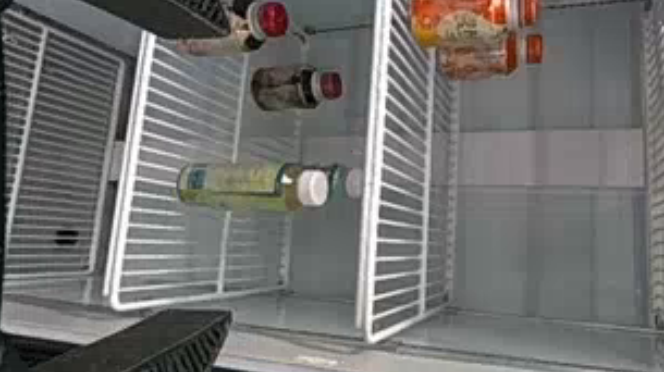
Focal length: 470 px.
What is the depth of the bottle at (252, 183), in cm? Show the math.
Physical span ≈ 4.7 cm
Endpoints: (252, 166), (252, 207)
Span in the image = 207 - 166 = 41 px
Depth = focal length × physical span / span in the image = 470 × 4.7 / 41 = 53.9 cm
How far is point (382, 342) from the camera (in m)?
0.412
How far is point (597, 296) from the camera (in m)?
0.664
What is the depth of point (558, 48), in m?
0.730
